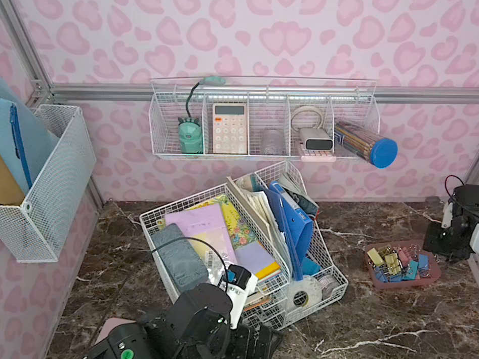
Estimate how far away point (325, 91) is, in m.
0.966
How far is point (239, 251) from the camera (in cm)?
84.9
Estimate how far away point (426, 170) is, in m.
1.175
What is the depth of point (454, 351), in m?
0.911
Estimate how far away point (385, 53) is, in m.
0.919
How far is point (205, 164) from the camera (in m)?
1.169
